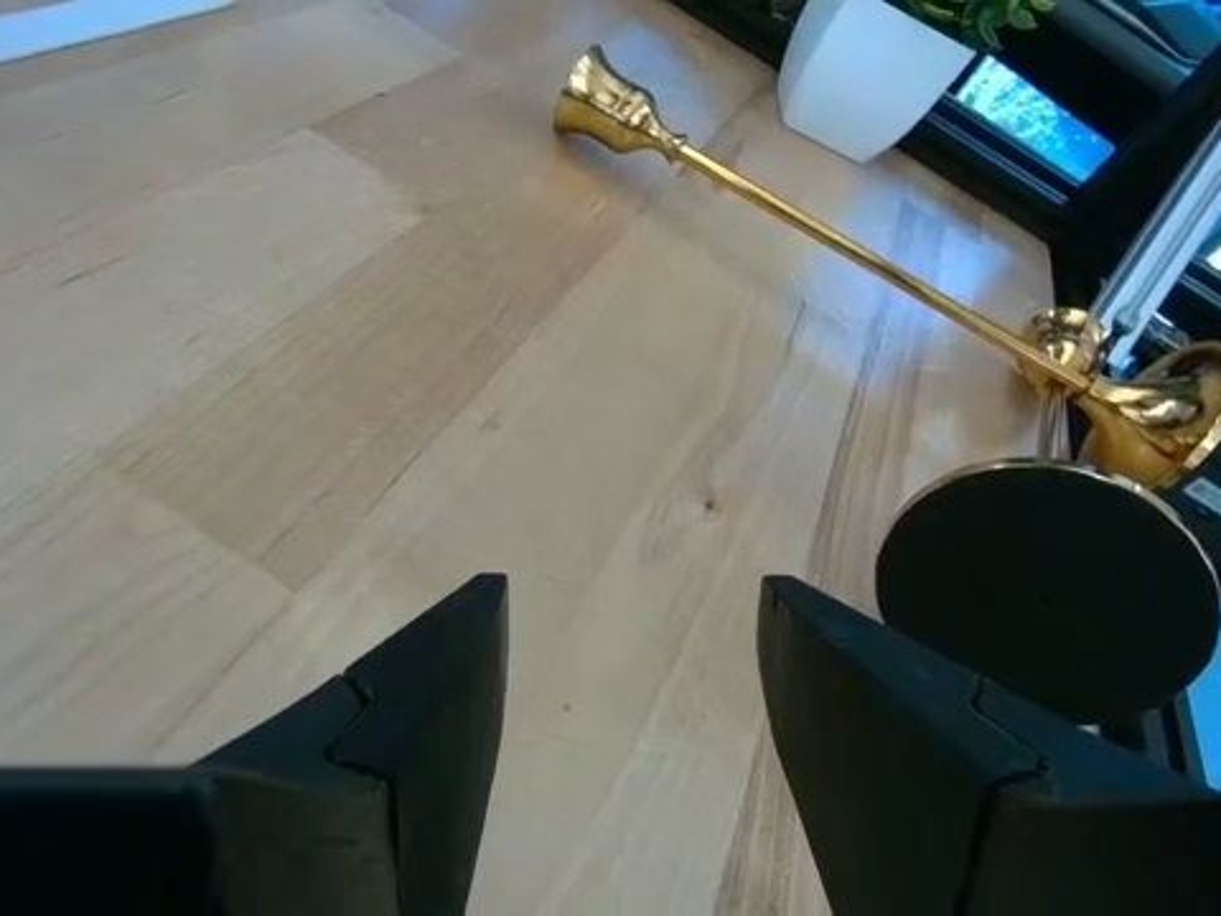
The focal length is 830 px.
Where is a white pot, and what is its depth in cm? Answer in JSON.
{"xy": [871, 67], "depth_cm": 38.1}
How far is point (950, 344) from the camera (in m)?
0.335
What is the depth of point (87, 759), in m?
0.123
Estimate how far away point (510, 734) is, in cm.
15.3
